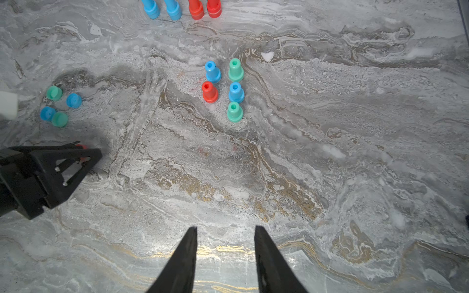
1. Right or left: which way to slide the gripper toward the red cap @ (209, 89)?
Left
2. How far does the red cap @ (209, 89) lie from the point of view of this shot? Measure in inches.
9.8 inches
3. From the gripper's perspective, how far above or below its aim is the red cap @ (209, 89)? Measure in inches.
1.7 inches up
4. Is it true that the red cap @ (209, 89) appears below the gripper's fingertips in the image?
No
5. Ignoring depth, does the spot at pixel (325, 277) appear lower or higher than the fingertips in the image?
Lower
